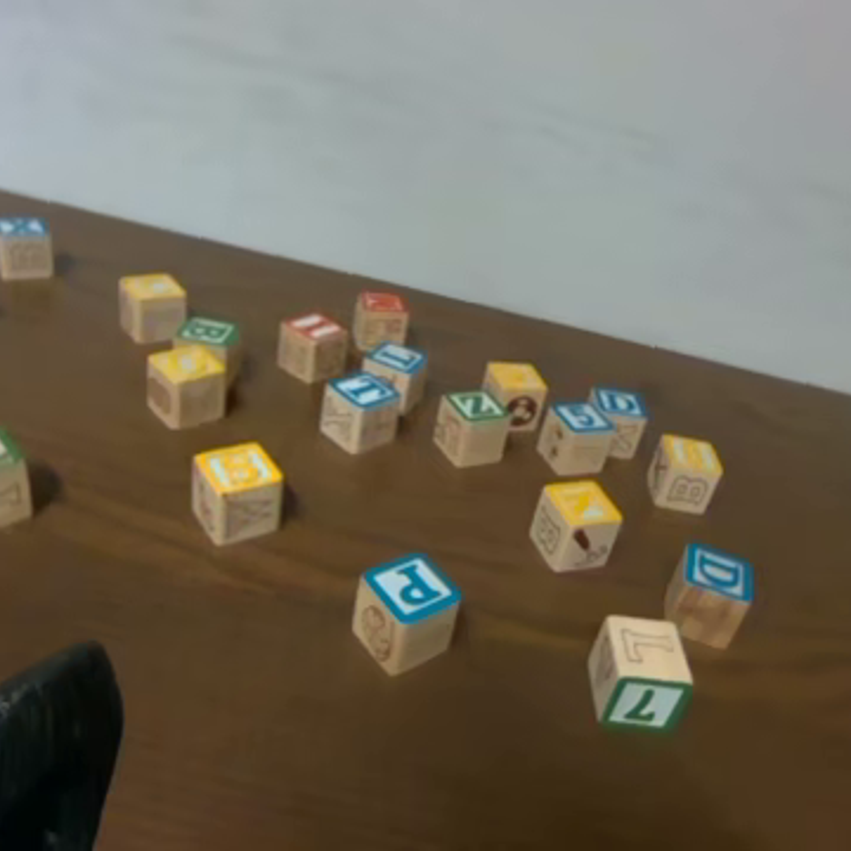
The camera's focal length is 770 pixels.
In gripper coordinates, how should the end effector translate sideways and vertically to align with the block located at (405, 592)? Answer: In the gripper's own frame, pointing the fingers straight at the block located at (405, 592) calls for a shift of 3.6 cm left and 11.1 cm down.
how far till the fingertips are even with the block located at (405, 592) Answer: Something like 16.9 cm.
